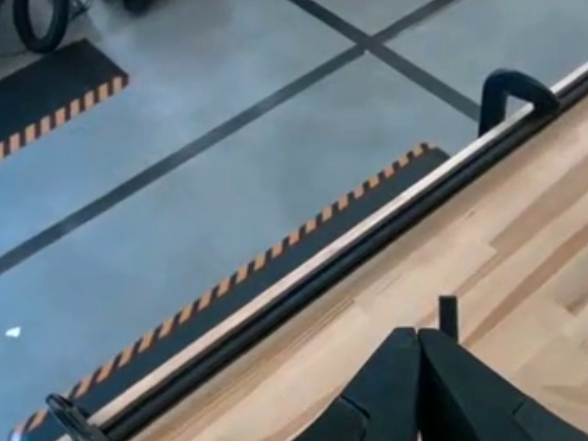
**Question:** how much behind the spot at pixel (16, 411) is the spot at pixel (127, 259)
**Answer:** 0.26m

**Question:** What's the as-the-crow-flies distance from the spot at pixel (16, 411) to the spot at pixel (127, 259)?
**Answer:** 0.52m

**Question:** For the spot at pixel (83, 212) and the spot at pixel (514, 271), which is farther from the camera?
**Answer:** the spot at pixel (83, 212)

